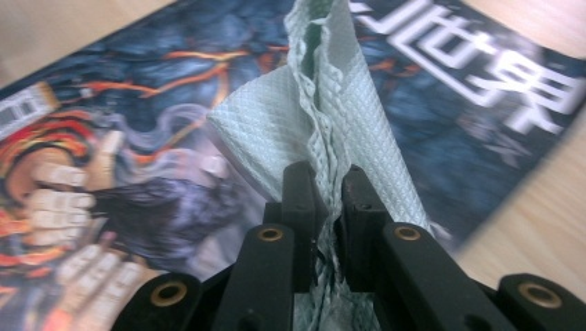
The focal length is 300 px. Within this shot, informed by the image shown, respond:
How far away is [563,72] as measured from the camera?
14.5 cm

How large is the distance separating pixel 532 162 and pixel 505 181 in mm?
19

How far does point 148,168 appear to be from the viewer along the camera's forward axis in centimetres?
12.4

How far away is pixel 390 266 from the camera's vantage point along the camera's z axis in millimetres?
64

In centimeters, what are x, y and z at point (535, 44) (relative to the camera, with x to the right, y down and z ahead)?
(12.5, -6.2, 15.3)

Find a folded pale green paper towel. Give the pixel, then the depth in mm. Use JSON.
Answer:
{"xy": [325, 104], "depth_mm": 94}

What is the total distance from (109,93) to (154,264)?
83 mm

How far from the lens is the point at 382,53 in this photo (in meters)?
0.150

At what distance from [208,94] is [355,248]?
10.0cm

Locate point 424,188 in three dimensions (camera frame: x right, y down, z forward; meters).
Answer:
(0.055, 0.009, 0.123)

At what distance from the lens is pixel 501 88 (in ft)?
0.464

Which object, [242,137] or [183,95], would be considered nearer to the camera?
[242,137]

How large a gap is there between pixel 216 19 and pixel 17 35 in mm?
110

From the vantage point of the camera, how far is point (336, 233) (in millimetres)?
86

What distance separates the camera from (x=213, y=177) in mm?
122

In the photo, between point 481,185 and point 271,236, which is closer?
point 271,236

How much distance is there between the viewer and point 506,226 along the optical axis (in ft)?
0.406

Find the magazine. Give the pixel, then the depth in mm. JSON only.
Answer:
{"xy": [138, 104], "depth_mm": 136}

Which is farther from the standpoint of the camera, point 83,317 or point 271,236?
point 83,317
